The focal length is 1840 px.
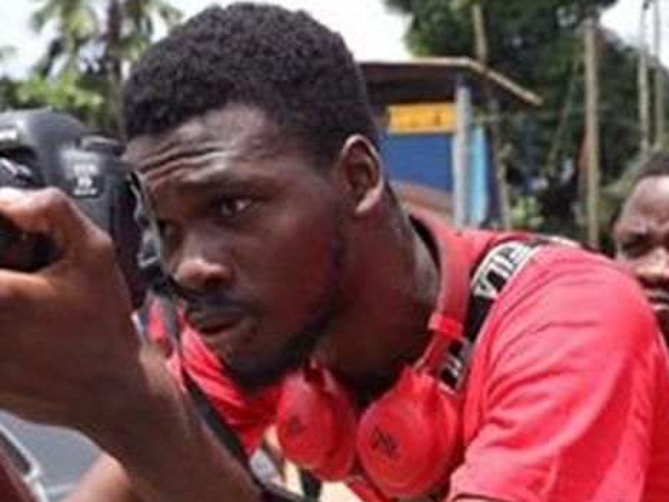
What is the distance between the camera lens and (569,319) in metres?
1.72

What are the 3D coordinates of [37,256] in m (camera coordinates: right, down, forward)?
(-0.20, 0.00, 1.26)

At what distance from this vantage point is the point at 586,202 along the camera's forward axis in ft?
115

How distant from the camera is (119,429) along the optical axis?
1.33 metres

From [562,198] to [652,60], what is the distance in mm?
3865

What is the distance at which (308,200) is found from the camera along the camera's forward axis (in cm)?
174

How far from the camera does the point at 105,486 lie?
6.73 ft

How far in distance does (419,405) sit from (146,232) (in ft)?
1.76

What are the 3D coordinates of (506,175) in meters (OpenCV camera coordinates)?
(3.61, -1.59, 38.40)

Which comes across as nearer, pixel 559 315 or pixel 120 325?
pixel 120 325

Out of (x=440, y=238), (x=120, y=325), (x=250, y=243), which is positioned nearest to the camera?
(x=120, y=325)

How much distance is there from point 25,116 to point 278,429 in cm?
75

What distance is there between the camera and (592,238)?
30464 millimetres

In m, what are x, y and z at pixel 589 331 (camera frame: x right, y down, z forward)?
(0.24, 0.07, 1.71)

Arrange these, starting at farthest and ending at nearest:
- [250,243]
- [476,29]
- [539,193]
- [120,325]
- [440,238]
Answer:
1. [539,193]
2. [476,29]
3. [440,238]
4. [250,243]
5. [120,325]

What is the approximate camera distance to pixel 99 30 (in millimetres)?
34573

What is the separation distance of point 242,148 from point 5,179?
433 mm

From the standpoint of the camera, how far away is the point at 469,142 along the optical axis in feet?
65.5

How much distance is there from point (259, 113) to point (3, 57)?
2743cm

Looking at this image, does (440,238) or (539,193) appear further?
(539,193)

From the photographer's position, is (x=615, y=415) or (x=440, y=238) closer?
(x=615, y=415)

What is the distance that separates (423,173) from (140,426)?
18.4 m

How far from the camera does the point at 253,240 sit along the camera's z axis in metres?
1.69
